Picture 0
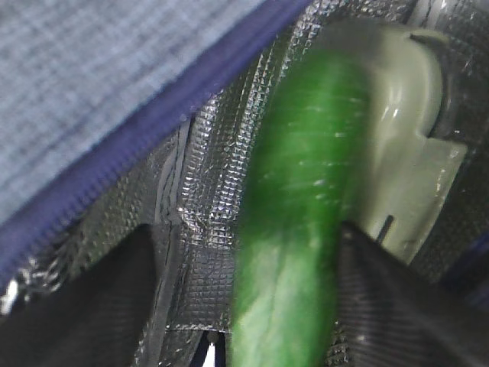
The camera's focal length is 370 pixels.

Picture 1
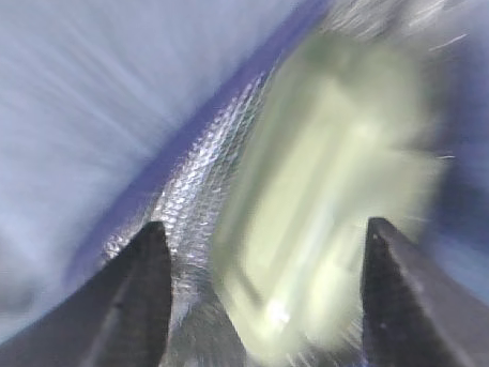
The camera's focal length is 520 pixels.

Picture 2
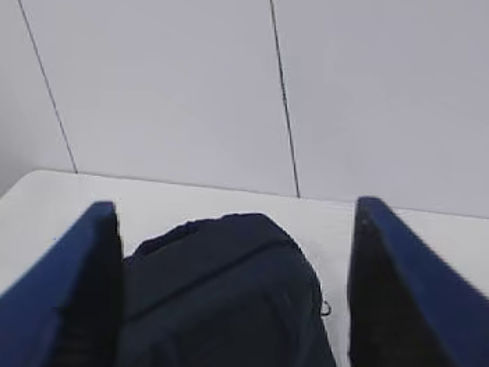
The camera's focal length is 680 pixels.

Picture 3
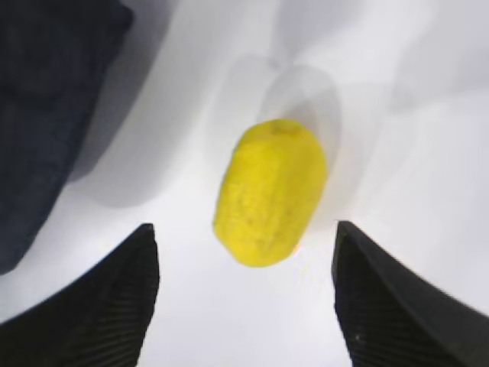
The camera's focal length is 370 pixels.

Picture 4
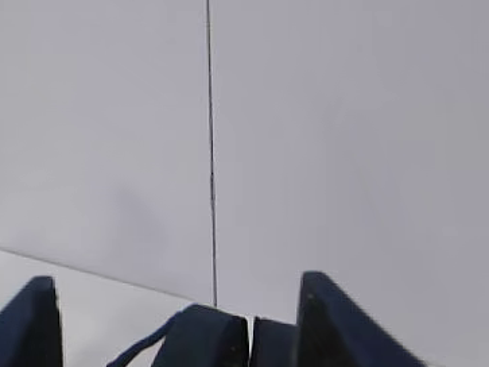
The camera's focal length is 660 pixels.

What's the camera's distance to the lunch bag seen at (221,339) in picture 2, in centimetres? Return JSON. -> {"estimate_cm": 61}
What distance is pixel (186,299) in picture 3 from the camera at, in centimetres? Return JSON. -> {"estimate_cm": 31}
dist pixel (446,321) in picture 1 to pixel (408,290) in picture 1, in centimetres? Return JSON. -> {"estimate_cm": 1}
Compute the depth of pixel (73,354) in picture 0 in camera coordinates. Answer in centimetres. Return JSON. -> {"estimate_cm": 6}
